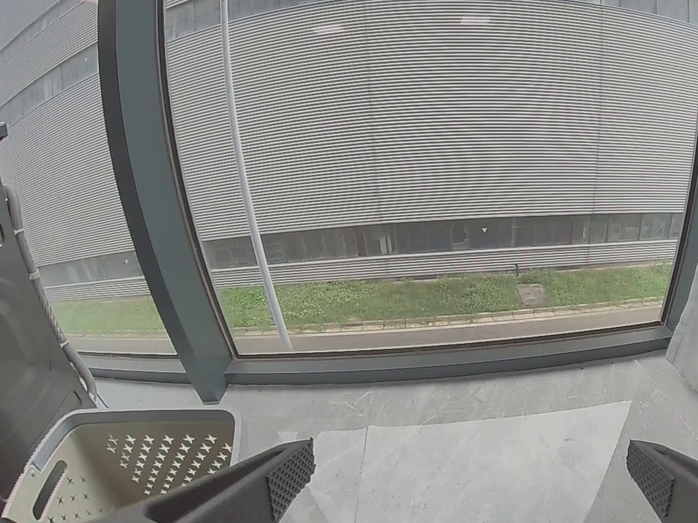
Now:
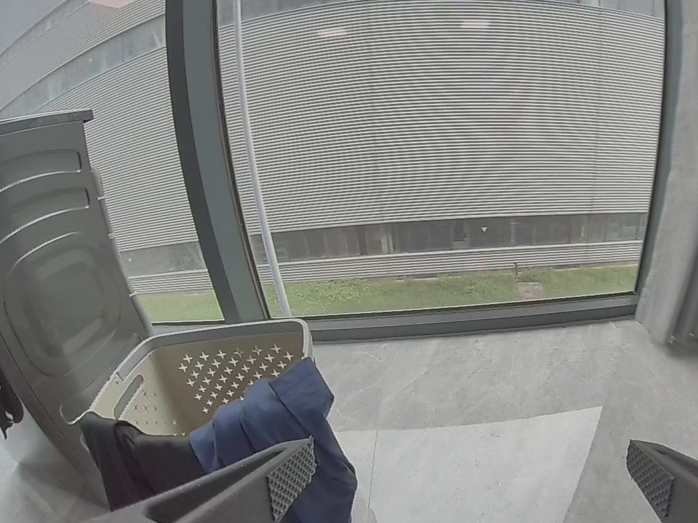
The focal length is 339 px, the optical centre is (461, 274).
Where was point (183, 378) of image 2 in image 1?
[114, 460]
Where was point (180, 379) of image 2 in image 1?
[111, 460]
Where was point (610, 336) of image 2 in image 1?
[636, 379]
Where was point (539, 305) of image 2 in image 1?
[552, 340]
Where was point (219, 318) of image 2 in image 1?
[173, 352]
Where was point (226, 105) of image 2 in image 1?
[174, 106]
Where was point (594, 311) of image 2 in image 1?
[617, 347]
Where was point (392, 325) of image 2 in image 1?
[377, 368]
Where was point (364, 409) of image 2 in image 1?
[340, 483]
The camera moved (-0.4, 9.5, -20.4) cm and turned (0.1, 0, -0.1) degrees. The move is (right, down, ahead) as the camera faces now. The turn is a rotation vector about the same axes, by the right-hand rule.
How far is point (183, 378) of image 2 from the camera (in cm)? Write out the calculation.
Same point in image 1: (114, 460)
Lens distortion: too large to triangulate
Estimated depth ≈ 56.1 cm
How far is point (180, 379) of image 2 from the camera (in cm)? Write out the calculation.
Same point in image 1: (111, 460)
Lens distortion: too large to triangulate
Estimated depth ≈ 55.9 cm
